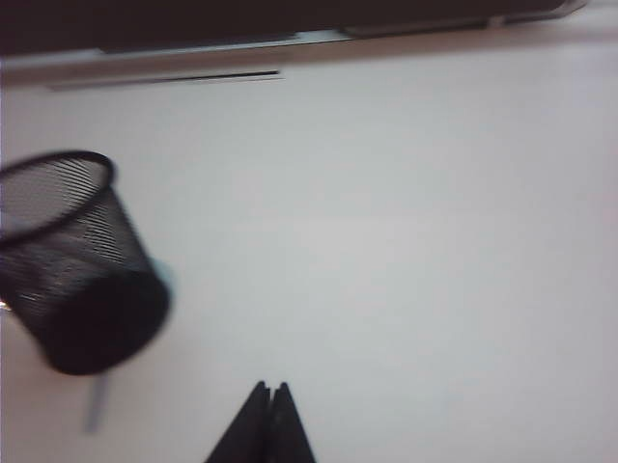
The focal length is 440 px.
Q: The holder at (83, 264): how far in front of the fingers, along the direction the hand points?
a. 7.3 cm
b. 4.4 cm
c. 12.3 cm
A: c.
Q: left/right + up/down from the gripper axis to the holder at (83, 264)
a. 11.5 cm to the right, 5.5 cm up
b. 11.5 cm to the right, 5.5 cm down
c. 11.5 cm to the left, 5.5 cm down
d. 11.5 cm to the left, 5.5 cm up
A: c.
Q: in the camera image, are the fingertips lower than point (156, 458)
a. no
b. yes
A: a.
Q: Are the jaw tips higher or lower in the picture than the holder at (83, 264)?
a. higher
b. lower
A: b.
